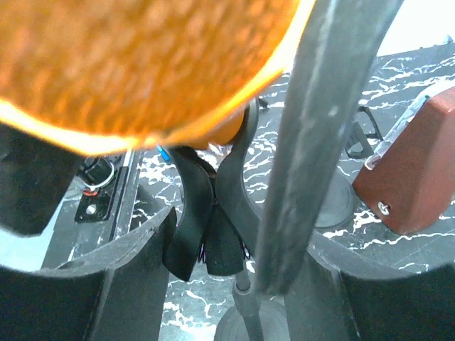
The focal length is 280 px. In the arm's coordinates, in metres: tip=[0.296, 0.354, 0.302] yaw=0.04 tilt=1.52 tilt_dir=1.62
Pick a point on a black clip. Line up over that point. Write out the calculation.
Black clip: at (221, 207)
Spot straight below the gripper: (264, 315)
Offset right in the picture ≈ 0.004 m
Offset up in the picture ≈ -0.017 m, after correcting for the viewing angle (in raw pixels, the point is above the landing spot)
Picture right, in the arm's axes = (cos(yaw), sin(yaw)) = (cos(0.04), sin(0.04)) = (0.999, 0.040)
Picture up, in the arm's axes = (-sin(yaw), cos(yaw)) = (-0.040, 0.999)
Move = offset right * picture right + offset up * picture up = 0.004 * (0.999, 0.040) + (-0.017) * (-0.040, 0.999) = (0.005, -0.017) m
New position = tip + move = (0.296, 0.354) + (0.005, -0.017) = (0.301, 0.337) m
Distance to move = sqrt(0.005^2 + (-0.017)^2) = 0.018 m
Lined up before moving (within 0.02 m)? 0.018 < 0.02, so yes
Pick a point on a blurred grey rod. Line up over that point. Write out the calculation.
Blurred grey rod: at (313, 141)
Spot straight below the gripper: (264, 315)
Offset right in the picture ≈ 0.032 m
Offset up in the picture ≈ -0.047 m, after correcting for the viewing angle (in raw pixels, the point is above the landing spot)
Picture right, in the arm's axes = (cos(yaw), sin(yaw)) = (cos(0.04), sin(0.04)) = (0.999, 0.040)
Picture up, in the arm's axes = (-sin(yaw), cos(yaw)) = (-0.040, 0.999)
Move = offset right * picture right + offset up * picture up = 0.032 * (0.999, 0.040) + (-0.047) * (-0.040, 0.999) = (0.034, -0.046) m
New position = tip + move = (0.296, 0.354) + (0.034, -0.046) = (0.330, 0.308) m
Distance to move = sqrt(0.034^2 + (-0.046)^2) = 0.057 m
Lined up before moving (within 0.02 m)? 0.057 >= 0.02, so no
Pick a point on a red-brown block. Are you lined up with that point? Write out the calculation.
Red-brown block: at (419, 170)
Spot straight below the gripper: (264, 315)
Offset right in the picture ≈ 0.197 m
Offset up in the picture ≈ 0.120 m
Picture right, in the arm's axes = (cos(yaw), sin(yaw)) = (cos(0.04), sin(0.04)) = (0.999, 0.040)
Picture up, in the arm's axes = (-sin(yaw), cos(yaw)) = (-0.040, 0.999)
Move = offset right * picture right + offset up * picture up = 0.197 * (0.999, 0.040) + 0.120 * (-0.040, 0.999) = (0.192, 0.128) m
New position = tip + move = (0.296, 0.354) + (0.192, 0.128) = (0.488, 0.482) m
Distance to move = sqrt(0.192^2 + 0.128^2) = 0.231 m
Lined up (within 0.02 m)? 0.231 >= 0.02, so no
